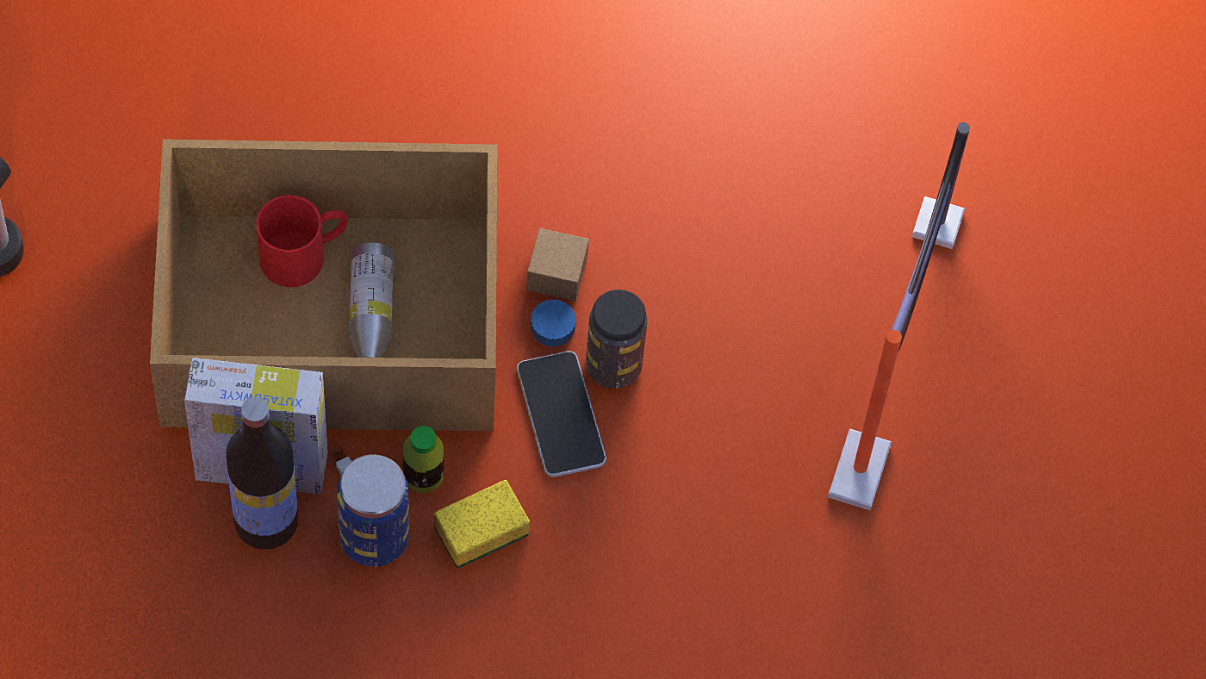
For this image, determine the depth of the jar seen at <616, 339>. Use m.
=> 4.16 m.
For this image, determine the depth of the phone seen at <561, 414>. Use m.
=> 4.24 m.
For this image, determine the depth of the spot at <1033, 157>. Use m.
=> 4.45 m.
For this image, determine the depth of the sponge seen at <481, 524>. Use m.
=> 4.14 m.
